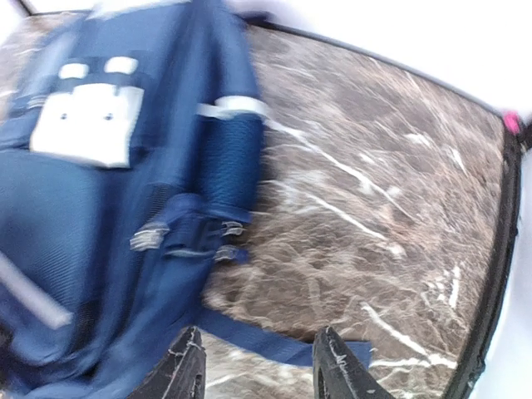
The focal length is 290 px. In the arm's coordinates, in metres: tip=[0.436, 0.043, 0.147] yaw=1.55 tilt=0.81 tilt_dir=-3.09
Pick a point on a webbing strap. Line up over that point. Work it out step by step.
Webbing strap: at (249, 332)
Where the gripper would land: (273, 321)
Offset right in the image ≈ -0.020 m
Offset up in the image ≈ -0.010 m
Image right, in the arm's axes = (cos(yaw), sin(yaw)) = (cos(1.55), sin(1.55)) = (0.021, 1.000)
Image up, in the arm's axes = (-sin(yaw), cos(yaw)) = (-1.000, 0.021)
Move = offset right · image right + offset up · image up = -0.020 · (0.021, 1.000) + (-0.010) · (-1.000, 0.021) = (0.010, -0.020) m
New position = tip + move = (0.436, 0.043) + (0.010, -0.020) = (0.446, 0.023) m
Distance to move = √(0.010² + (-0.020)²) = 0.022 m
Lined up before moving (within 0.02 m)? 0.022 ≥ 0.02, so no
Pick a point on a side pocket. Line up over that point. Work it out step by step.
Side pocket: at (229, 161)
Where the gripper would land: (273, 321)
Offset right in the image ≈ -0.026 m
Offset up in the image ≈ 0.108 m
Image right, in the arm's axes = (cos(yaw), sin(yaw)) = (cos(1.55), sin(1.55)) = (0.021, 1.000)
Image up, in the arm's axes = (-sin(yaw), cos(yaw)) = (-1.000, 0.021)
Move = offset right · image right + offset up · image up = -0.026 · (0.021, 1.000) + 0.108 · (-1.000, 0.021) = (-0.109, -0.024) m
New position = tip + move = (0.436, 0.043) + (-0.109, -0.024) = (0.327, 0.019) m
Distance to move = √((-0.109)² + (-0.024)²) = 0.112 m
Lined up before moving (within 0.02 m)? 0.112 ≥ 0.02, so no
